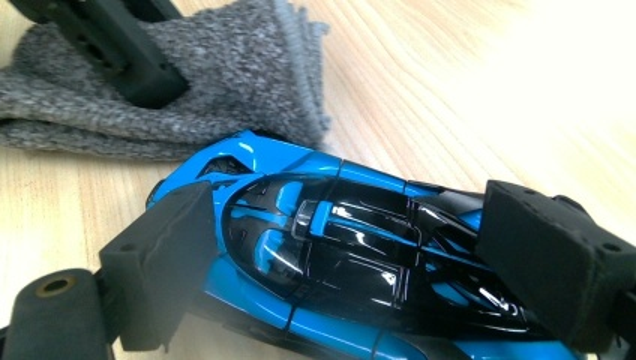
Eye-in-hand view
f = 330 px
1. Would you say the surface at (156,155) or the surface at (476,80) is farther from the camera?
surface at (476,80)
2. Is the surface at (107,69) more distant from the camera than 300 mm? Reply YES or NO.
NO
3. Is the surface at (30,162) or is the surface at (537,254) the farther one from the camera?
surface at (30,162)
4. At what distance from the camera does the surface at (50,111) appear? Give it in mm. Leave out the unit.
122
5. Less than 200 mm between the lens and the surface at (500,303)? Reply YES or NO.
YES
